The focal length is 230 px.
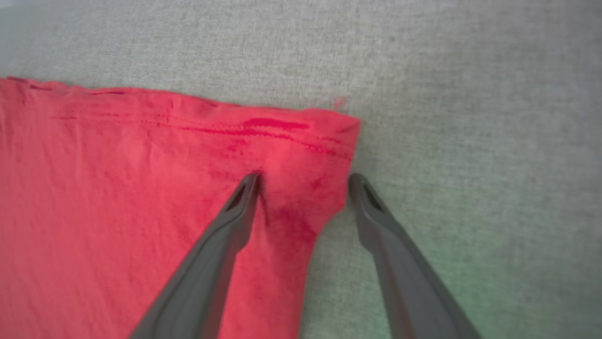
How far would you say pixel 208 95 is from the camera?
4.72 inches

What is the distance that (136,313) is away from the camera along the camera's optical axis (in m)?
0.13

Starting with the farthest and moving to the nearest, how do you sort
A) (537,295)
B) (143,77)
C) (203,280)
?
(143,77) > (537,295) > (203,280)

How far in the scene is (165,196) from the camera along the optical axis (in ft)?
0.40

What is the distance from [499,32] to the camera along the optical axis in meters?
0.09

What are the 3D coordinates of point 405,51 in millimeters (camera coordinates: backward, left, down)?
(-99, -46, -50)

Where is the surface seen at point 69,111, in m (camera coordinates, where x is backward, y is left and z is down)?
(-0.141, 0.150, -0.036)

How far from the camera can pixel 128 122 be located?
13.0 centimetres

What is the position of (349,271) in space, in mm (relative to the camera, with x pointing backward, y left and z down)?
(-98, -22, 46)

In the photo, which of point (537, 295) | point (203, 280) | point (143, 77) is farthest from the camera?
point (143, 77)

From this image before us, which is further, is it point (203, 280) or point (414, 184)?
point (414, 184)

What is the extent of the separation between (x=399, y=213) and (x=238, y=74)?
101 millimetres

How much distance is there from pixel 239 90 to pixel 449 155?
0.328 ft

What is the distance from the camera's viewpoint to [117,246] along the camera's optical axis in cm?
13.2

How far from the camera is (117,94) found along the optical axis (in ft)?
0.44

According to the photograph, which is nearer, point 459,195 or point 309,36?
point 459,195

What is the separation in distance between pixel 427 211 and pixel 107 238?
17.6 centimetres

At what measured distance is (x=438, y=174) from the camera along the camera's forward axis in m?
0.09

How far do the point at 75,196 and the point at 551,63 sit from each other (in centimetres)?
25.9

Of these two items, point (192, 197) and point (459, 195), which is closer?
point (459, 195)

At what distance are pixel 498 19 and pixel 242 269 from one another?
0.16 metres

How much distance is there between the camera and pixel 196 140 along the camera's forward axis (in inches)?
4.67
